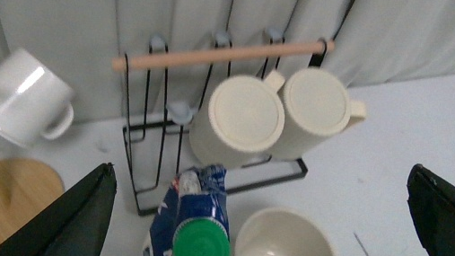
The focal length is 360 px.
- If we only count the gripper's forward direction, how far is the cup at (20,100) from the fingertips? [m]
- I'd say 0.181 metres.
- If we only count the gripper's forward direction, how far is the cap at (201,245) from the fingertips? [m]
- I'd say 0.043 metres.
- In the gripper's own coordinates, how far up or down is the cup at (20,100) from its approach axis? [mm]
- It's 88 millimetres down in the gripper's frame.
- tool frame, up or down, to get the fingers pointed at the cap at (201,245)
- Shift down.
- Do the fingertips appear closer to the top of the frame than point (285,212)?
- Yes.
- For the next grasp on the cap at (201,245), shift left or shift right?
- My answer: left.
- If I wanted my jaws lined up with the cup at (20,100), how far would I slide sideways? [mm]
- Looks like 181 millimetres to the left.
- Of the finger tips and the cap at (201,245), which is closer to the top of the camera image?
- The finger tips are nearer the top of the camera image than the cap at (201,245).
